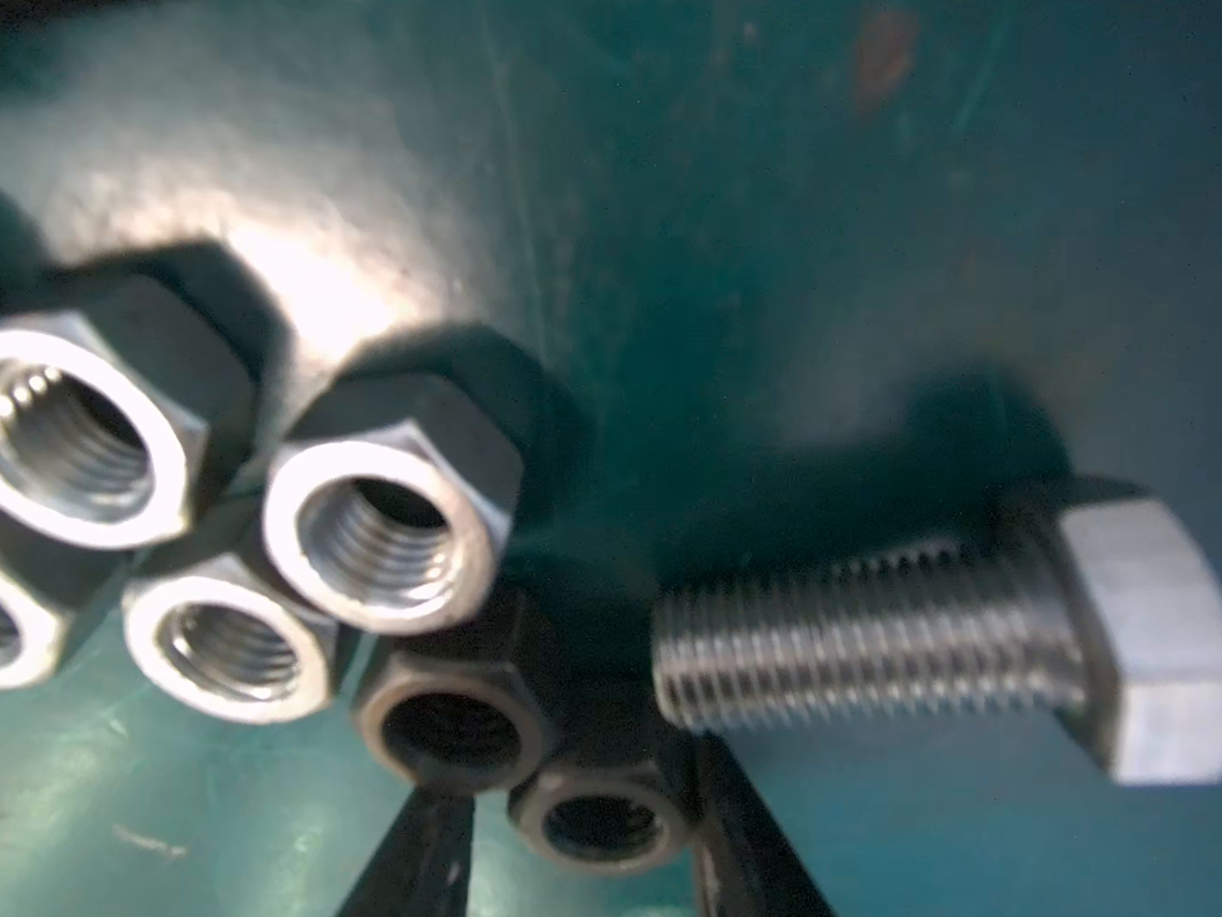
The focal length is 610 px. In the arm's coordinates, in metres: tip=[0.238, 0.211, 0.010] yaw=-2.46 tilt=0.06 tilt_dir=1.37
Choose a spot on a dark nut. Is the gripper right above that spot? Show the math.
Dark nut: pixel (469, 750)
Spot straight below the gripper: (595, 798)
Gap right in the picture ≈ -0.017 m
Gap up in the picture ≈ 0.020 m
Picture right, in the arm's axes = (cos(yaw), sin(yaw)) = (cos(-2.46), sin(-2.46)) = (-0.777, -0.630)
Picture up, in the arm's axes = (-sin(yaw), cos(yaw)) = (0.630, -0.777)
Move = gap right × picture right + gap up × picture up = -0.017 × (-0.777, -0.630) + 0.020 × (0.630, -0.777) = (0.026, -0.005) m
New position = tip + move = (0.238, 0.211) + (0.026, -0.005) = (0.264, 0.206) m
Distance to move = √(0.026² + (-0.005)²) = 0.026 m
Lined up (within 0.02 m)? 0.026 ≥ 0.02, so no
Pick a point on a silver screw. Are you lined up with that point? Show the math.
Silver screw: pixel (1079, 618)
Spot straight below the gripper: (595, 798)
Gap right in the picture ≈ 0.042 m
Gap up in the picture ≈ 0.051 m
Picture right, in the arm's axes = (cos(yaw), sin(yaw)) = (cos(-2.46), sin(-2.46)) = (-0.777, -0.630)
Picture up, in the arm's axes = (-sin(yaw), cos(yaw)) = (0.630, -0.777)
Move = gap right × picture right + gap up × picture up = 0.042 × (-0.777, -0.630) + 0.051 × (0.630, -0.777) = (-0.001, -0.066) m
New position = tip + move = (0.238, 0.211) + (-0.001, -0.066) = (0.237, 0.145) m
Distance to move = √((-0.001)² + (-0.066)²) = 0.066 m
Lined up (within 0.02 m)? 0.066 ≥ 0.02, so no
